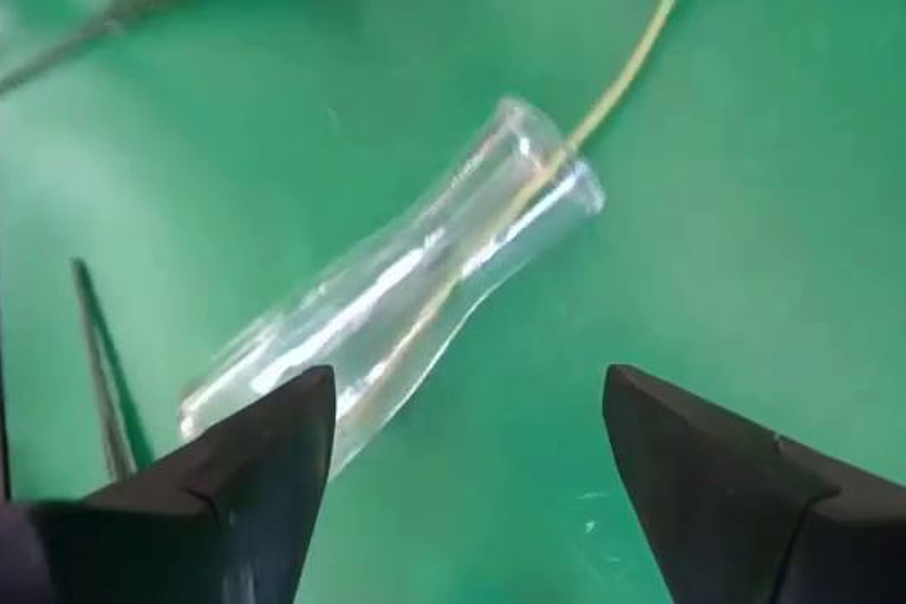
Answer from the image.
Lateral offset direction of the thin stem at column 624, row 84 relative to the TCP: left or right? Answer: Confirmed: right.
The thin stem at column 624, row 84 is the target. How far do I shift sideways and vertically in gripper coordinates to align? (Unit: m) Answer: It's 0.055 m right and 0.059 m up.
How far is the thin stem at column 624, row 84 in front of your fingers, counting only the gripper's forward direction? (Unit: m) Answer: Close to 0.091 m.
